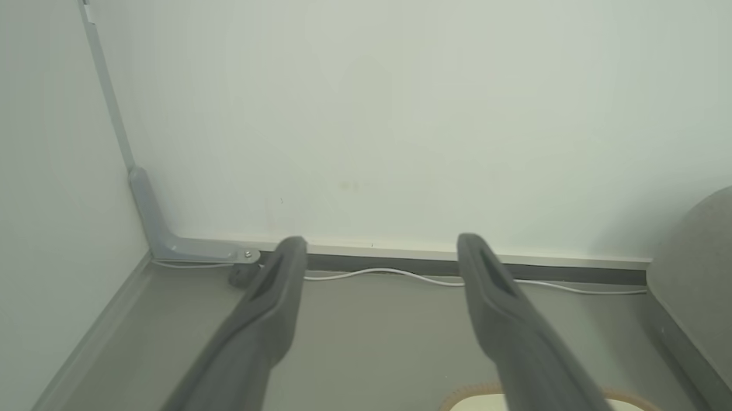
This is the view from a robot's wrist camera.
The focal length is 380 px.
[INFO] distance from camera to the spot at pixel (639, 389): 23.1 in
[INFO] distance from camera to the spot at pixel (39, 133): 19.5 in
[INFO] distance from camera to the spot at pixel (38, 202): 19.7 in
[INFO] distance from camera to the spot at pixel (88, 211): 23.2 in
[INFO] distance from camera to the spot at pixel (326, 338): 26.6 in
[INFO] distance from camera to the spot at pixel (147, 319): 27.7 in
